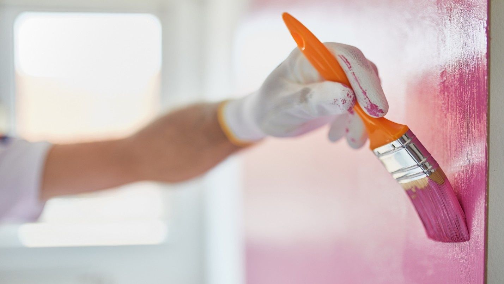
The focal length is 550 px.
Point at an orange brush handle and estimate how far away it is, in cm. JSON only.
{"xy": [337, 74], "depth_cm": 44.6}
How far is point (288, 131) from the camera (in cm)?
58.1
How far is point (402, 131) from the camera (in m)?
0.40
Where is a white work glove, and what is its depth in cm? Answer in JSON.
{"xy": [308, 101], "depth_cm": 48.7}
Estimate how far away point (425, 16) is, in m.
0.44
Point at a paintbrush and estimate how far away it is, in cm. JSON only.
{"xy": [395, 152], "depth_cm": 40.3}
